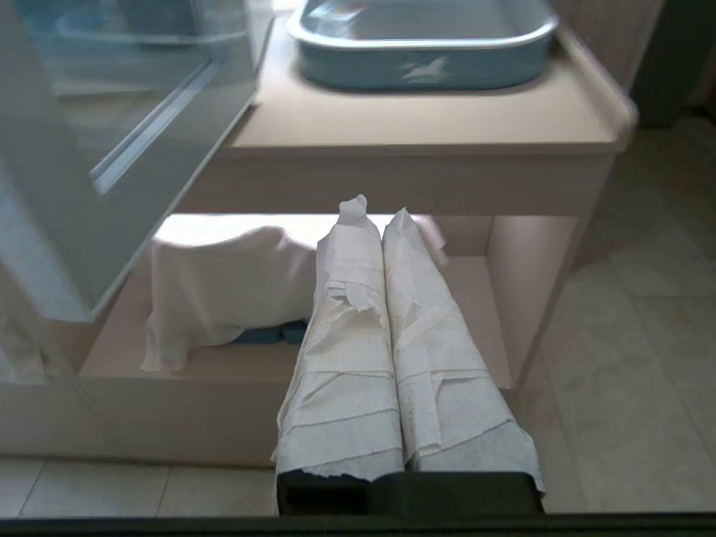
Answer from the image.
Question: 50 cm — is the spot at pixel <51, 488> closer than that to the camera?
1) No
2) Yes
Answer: 1) No

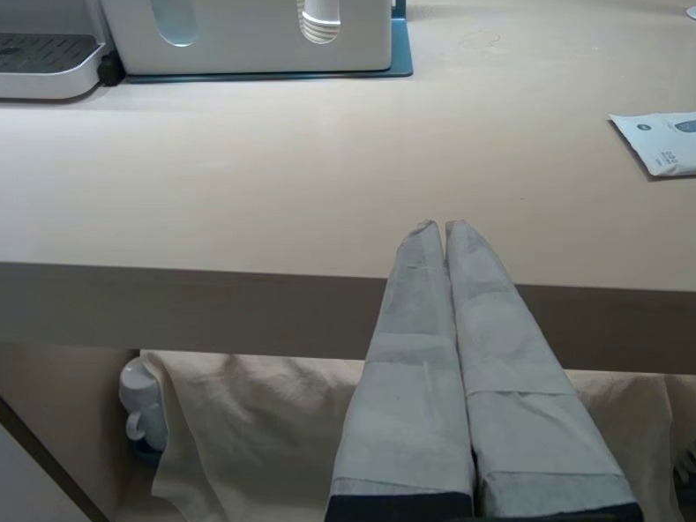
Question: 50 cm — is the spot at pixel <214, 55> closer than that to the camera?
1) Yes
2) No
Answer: 2) No

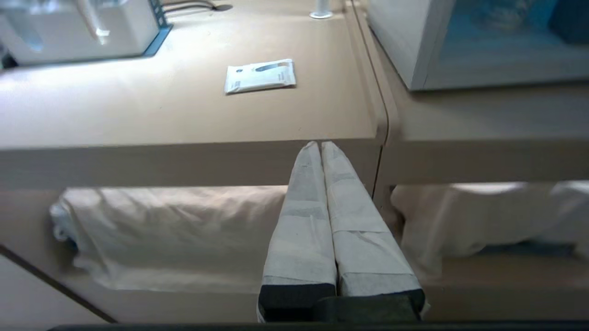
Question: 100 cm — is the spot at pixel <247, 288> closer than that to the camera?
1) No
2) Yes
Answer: 2) Yes

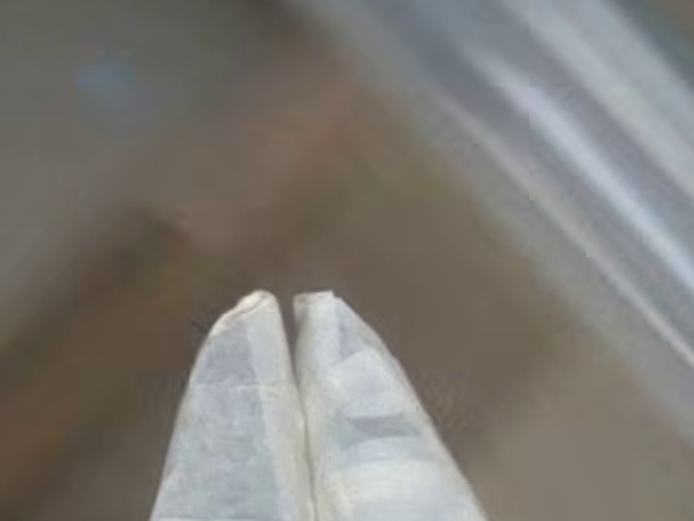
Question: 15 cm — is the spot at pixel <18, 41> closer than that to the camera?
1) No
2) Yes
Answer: 1) No

